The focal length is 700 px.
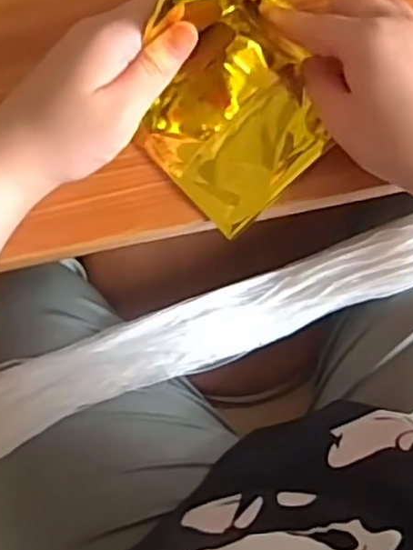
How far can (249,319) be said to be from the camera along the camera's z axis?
0.61m

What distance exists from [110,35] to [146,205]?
0.10 m

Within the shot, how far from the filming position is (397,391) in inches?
22.68

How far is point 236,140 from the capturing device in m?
0.39

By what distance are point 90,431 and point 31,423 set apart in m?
0.05

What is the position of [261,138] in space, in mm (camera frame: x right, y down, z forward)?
(31, -77, 388)

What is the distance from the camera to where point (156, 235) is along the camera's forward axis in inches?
15.62

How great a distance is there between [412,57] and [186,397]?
1.301 feet

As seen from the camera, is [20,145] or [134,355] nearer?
[20,145]

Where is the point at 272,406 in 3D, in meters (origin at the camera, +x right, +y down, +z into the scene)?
(0.080, 0.154, 0.844)

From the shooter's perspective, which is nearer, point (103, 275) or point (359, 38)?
point (359, 38)

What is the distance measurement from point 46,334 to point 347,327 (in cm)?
26.5

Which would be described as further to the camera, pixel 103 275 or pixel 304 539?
pixel 103 275

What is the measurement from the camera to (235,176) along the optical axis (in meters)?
0.39

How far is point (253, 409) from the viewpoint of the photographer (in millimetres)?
850

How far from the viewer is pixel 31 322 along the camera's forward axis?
61.1 cm

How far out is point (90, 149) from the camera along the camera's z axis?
34.5 cm

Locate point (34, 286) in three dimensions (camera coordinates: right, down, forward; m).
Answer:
(-0.149, 0.008, 0.633)

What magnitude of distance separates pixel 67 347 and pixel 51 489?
10.7cm

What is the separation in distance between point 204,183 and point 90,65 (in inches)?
3.66

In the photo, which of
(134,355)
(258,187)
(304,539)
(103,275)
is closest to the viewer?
(304,539)

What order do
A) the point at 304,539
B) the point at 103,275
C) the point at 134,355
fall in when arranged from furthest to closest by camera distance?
the point at 103,275
the point at 134,355
the point at 304,539

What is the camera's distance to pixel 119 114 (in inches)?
13.38
